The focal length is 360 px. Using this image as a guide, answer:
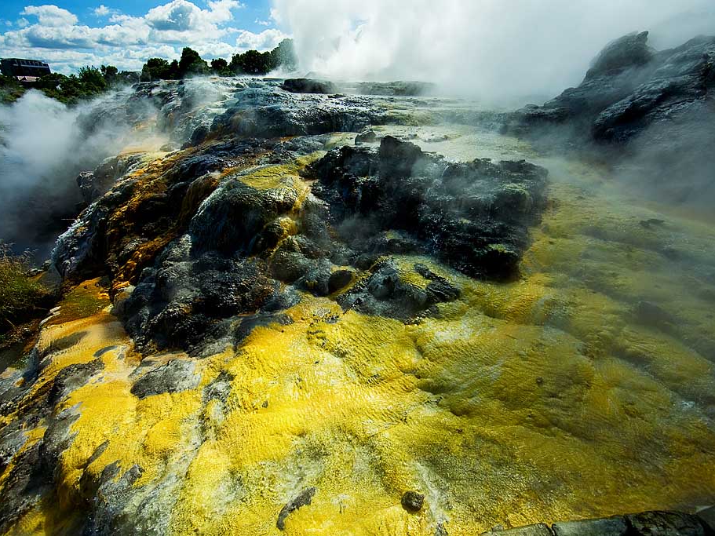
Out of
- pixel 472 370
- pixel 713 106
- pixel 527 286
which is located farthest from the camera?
pixel 713 106

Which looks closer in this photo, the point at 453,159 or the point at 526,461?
the point at 526,461

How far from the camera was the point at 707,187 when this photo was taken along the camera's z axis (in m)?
6.62

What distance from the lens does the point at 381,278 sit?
590cm

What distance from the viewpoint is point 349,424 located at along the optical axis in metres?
3.90

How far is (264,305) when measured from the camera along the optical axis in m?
6.30

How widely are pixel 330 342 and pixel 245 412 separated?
1435 millimetres

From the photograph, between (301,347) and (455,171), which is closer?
(301,347)

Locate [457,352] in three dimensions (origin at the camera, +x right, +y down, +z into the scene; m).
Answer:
(1.23, 1.06, 4.58)

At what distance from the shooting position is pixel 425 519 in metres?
2.99

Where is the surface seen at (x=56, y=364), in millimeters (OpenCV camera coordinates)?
(-5096, 1630, 5907)

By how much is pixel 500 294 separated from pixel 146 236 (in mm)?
8651

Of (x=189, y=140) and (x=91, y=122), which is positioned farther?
(x=91, y=122)

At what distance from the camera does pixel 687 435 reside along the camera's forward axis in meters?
3.39

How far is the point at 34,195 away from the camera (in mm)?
17066

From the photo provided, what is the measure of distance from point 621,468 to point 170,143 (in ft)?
58.7

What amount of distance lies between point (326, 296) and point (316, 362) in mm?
1664

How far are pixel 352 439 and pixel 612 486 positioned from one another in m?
2.27

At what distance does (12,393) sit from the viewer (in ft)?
19.0

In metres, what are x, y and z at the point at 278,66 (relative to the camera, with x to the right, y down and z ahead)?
(-8.63, -21.75, 38.77)

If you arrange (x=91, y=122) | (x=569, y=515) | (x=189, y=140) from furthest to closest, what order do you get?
(x=91, y=122)
(x=189, y=140)
(x=569, y=515)

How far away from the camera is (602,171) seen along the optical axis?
8.06 metres

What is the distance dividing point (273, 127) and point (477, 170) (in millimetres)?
7416
